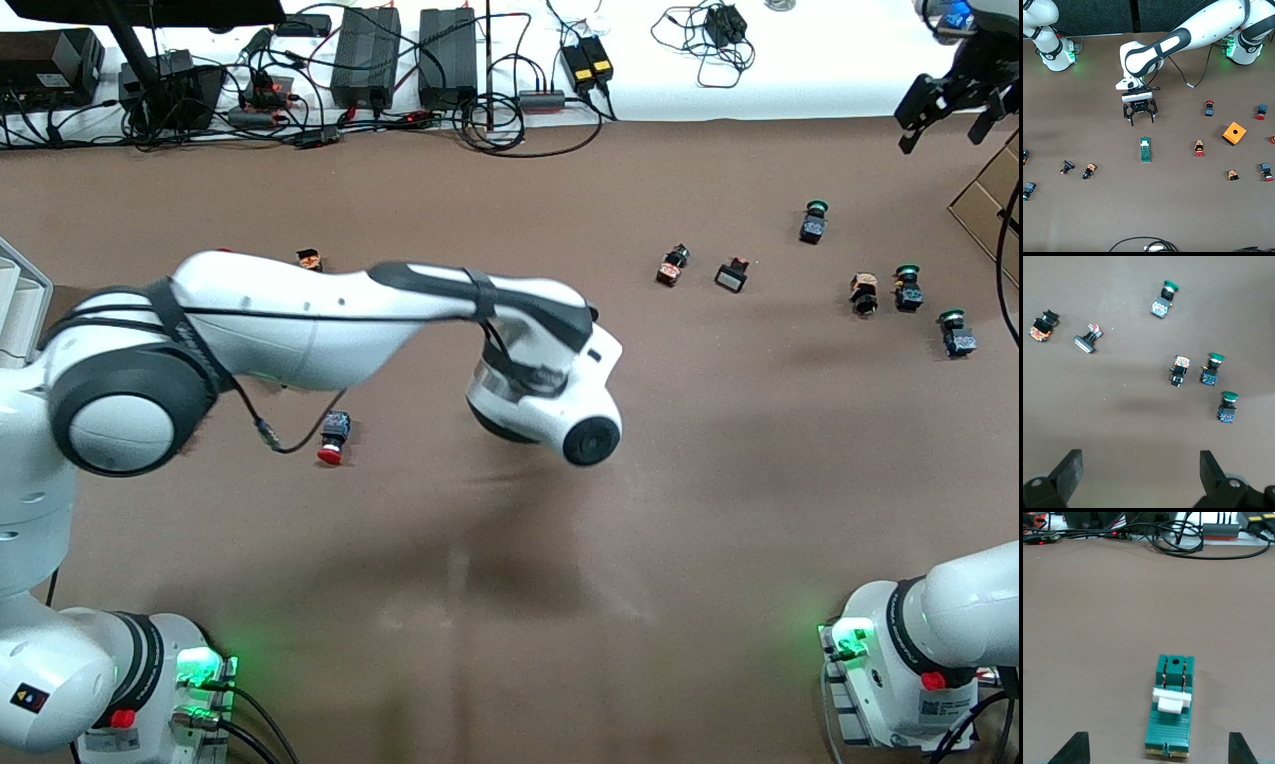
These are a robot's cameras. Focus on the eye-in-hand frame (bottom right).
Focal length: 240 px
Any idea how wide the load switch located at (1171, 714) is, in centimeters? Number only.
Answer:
4.3
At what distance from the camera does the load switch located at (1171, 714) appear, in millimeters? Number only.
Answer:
246
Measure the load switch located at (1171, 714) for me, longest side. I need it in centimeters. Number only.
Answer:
10.8
